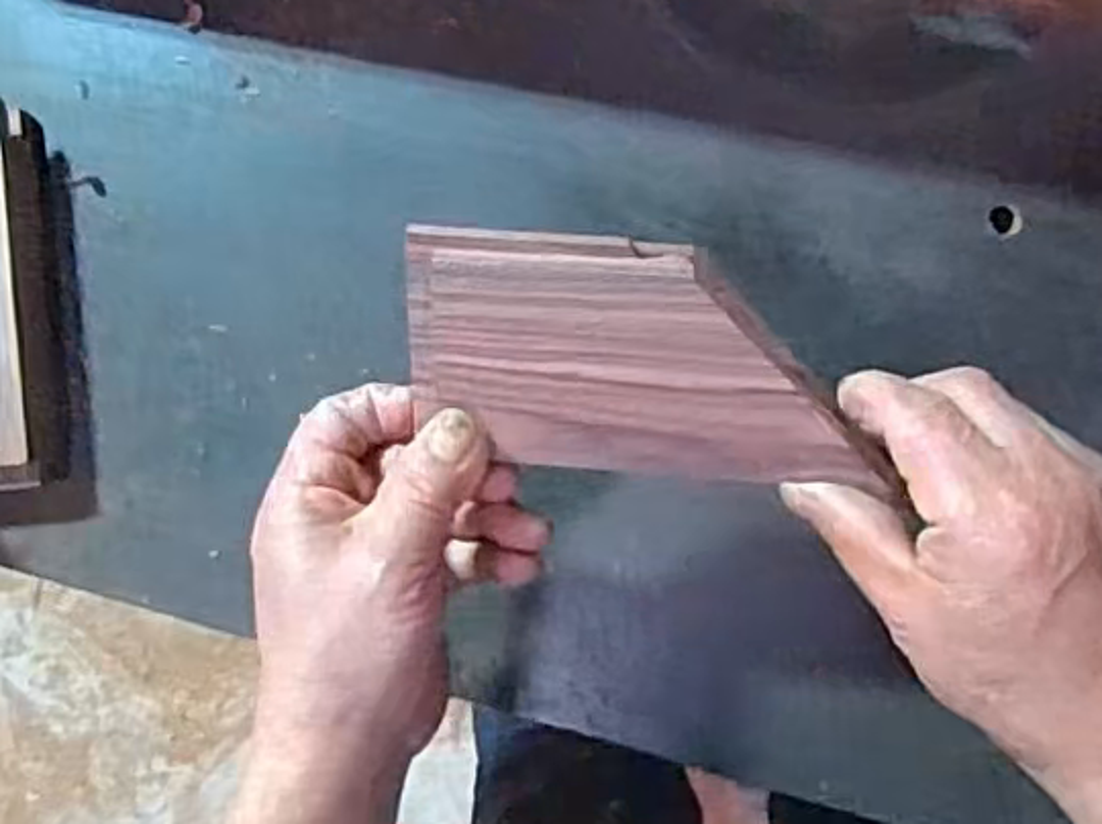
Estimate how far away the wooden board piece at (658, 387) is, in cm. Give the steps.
Edge pixels: (413, 386), (880, 446)
Actual size ≈ 14.9 cm
Apparent size = √((880 - 413)² + (446 - 386)²) = 471 px
Focal length ≈ 1170 px
Distance from the camera = focal length × actual size / apparent size = 1170 × 14.9 / 471 = 37.0 cm
